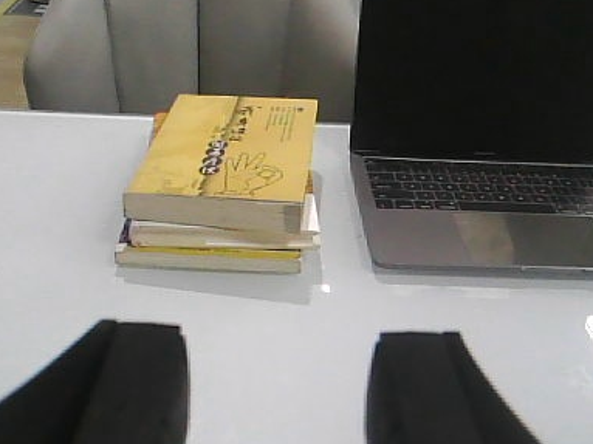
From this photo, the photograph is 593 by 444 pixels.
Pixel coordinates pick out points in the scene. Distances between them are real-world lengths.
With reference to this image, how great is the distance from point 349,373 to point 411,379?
1.458ft

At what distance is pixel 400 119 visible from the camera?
31.55 inches

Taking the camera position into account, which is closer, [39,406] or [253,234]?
[39,406]

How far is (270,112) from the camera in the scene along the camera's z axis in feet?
2.461

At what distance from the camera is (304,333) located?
570 mm

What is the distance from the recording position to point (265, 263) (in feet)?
2.052

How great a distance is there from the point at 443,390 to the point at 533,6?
741 millimetres

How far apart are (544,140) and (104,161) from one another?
0.466 m

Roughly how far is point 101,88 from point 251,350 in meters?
0.642

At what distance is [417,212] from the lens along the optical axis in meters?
0.714

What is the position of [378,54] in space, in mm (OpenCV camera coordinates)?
(84, -171, 773)

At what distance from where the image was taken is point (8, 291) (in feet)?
1.930

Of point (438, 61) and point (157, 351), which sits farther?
point (438, 61)

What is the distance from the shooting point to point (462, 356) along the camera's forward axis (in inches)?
4.22

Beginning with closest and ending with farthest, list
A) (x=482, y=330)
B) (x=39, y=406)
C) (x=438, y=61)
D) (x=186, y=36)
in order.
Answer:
(x=39, y=406) < (x=482, y=330) < (x=438, y=61) < (x=186, y=36)

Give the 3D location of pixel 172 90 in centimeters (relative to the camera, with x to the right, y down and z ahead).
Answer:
(-18.5, -19.6, 112.4)

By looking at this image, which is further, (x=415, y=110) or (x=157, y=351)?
(x=415, y=110)

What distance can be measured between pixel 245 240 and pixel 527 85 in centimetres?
36.8

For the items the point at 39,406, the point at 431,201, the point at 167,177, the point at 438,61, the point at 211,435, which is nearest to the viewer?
the point at 39,406

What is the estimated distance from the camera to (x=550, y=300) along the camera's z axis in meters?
0.625

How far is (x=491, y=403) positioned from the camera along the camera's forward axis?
97mm

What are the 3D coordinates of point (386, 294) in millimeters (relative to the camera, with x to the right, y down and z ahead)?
(73, 59, 617)

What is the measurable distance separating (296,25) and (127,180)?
0.455 meters
